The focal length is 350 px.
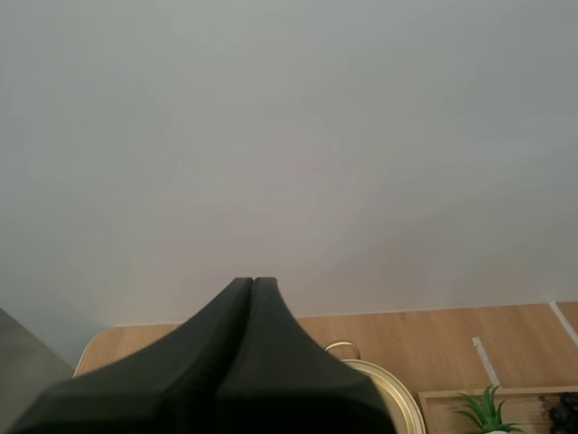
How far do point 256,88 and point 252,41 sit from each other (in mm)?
43

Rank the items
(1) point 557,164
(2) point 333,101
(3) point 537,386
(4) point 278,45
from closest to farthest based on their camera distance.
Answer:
1. (4) point 278,45
2. (2) point 333,101
3. (1) point 557,164
4. (3) point 537,386

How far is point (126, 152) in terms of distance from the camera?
0.383 metres

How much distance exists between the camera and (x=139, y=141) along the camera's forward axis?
37.3cm

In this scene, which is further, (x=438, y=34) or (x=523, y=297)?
(x=523, y=297)

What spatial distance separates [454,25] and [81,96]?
354mm

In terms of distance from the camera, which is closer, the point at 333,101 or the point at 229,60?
the point at 229,60

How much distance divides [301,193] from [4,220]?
14.87 inches

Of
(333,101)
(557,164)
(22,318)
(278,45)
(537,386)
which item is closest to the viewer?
(278,45)

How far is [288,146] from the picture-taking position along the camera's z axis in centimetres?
38.7

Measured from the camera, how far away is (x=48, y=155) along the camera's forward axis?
379mm

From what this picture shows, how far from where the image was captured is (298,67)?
12.95 inches

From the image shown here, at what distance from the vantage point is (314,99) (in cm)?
35.2

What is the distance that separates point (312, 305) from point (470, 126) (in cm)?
37.6

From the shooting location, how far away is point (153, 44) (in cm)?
30.7

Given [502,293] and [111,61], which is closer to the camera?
[111,61]

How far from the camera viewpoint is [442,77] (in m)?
0.342

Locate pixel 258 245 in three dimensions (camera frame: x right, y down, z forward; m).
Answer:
(-0.052, 0.042, 0.498)

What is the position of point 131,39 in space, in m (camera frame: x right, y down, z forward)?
(-0.143, -0.154, 0.303)

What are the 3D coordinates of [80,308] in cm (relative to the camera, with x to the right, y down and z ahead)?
(-36.3, 15.7, 58.8)

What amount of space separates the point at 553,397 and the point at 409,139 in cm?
44.4

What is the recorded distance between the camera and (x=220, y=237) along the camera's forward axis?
48.4cm

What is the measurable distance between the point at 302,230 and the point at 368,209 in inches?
3.64
